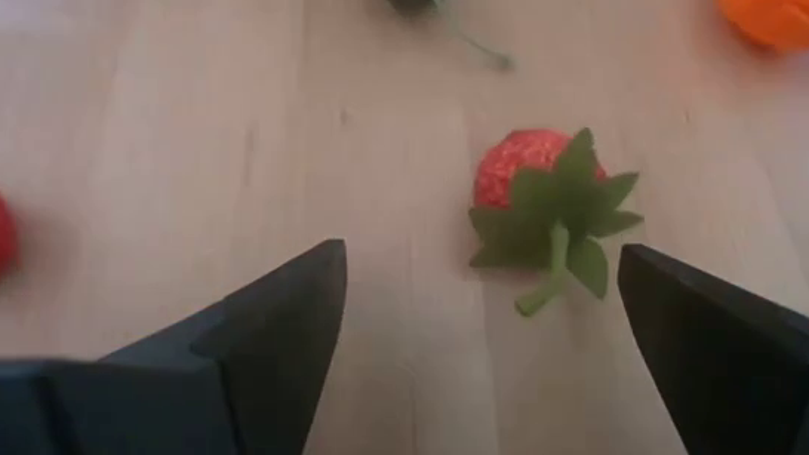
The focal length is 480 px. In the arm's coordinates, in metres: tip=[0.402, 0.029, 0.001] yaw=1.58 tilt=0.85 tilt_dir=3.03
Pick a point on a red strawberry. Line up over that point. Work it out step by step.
Red strawberry: pixel (540, 181)
Spot straight below the gripper: (478, 283)
Offset right in the picture ≈ 0.007 m
Offset up in the picture ≈ 0.013 m
Picture right, in the arm's axes = (cos(yaw), sin(yaw)) = (cos(1.58), sin(1.58)) = (-0.009, 1.000)
Picture up, in the arm's axes = (-sin(yaw), cos(yaw)) = (-1.000, -0.009)
Move = offset right × picture right + offset up × picture up = 0.007 × (-0.009, 1.000) + 0.013 × (-1.000, -0.009) = (-0.013, 0.007) m
Target = tip + move = (0.402, 0.029) + (-0.013, 0.007) = (0.389, 0.036) m
Distance to move = √((-0.013)² + 0.007²) = 0.015 m
Lined up before moving (within 0.02 m)? 0.015 < 0.02, so yes
